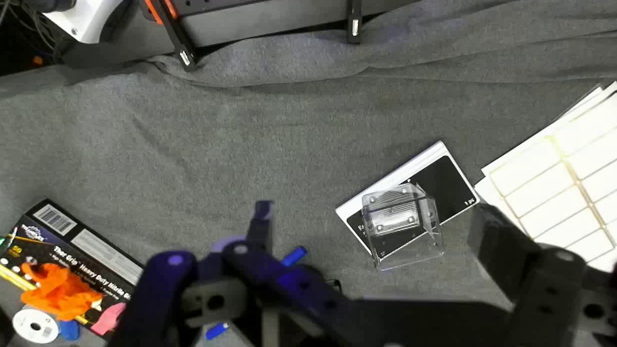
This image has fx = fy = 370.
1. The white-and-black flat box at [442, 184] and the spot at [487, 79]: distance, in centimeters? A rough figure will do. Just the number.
17
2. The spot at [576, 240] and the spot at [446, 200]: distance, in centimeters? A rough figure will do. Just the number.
25
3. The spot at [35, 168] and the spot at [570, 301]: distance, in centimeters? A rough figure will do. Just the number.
70
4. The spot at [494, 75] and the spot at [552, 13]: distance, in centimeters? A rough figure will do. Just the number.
10
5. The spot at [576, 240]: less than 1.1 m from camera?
Yes
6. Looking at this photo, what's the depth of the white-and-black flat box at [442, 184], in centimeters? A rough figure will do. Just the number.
57
